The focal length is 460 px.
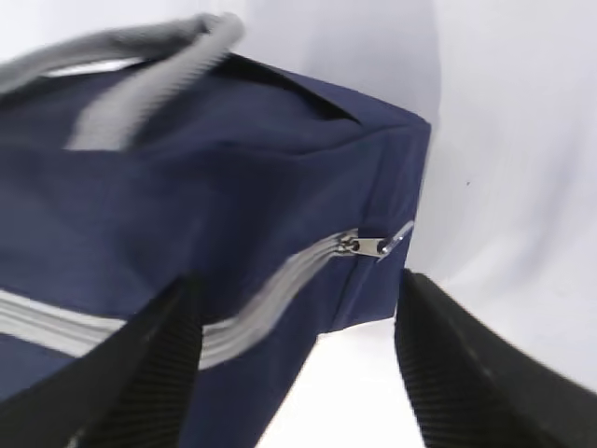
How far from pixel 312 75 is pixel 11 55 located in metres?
0.31

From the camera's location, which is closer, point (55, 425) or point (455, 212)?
point (55, 425)

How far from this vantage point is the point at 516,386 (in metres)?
0.07

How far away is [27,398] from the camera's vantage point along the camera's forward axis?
0.07 metres

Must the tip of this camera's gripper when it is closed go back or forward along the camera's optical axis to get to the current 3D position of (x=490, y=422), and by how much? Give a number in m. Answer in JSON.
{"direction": "back", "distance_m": 0.053}

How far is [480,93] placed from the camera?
287mm

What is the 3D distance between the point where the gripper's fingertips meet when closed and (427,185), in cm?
20.5

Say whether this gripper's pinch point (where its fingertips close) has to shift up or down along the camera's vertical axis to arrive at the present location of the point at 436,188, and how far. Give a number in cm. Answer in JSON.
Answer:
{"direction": "up", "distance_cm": 3.8}

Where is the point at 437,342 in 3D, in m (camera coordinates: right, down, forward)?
(0.027, 0.027, 0.091)

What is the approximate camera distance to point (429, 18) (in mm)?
295

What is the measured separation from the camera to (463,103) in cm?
29.1

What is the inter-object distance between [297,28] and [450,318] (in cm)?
27.7

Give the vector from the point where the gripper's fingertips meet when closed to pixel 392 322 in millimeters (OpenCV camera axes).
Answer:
(65, 55, 197)

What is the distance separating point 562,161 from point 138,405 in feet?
0.90

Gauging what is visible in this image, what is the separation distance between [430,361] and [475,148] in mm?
224

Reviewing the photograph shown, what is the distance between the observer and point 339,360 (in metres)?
0.34

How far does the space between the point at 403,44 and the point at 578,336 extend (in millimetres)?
210

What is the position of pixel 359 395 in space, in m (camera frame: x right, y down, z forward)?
(0.042, 0.135, 0.330)

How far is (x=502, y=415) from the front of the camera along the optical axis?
0.209 ft

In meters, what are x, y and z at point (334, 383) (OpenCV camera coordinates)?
(0.025, 0.129, 0.337)

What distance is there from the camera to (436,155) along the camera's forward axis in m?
0.30

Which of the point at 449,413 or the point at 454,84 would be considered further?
the point at 454,84

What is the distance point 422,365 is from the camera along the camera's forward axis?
0.329 ft

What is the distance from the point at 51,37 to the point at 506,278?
426 millimetres

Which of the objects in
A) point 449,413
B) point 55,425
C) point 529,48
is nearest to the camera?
point 55,425

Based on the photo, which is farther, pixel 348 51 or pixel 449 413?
pixel 348 51

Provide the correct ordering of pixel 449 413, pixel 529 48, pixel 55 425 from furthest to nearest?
pixel 529 48 > pixel 449 413 > pixel 55 425
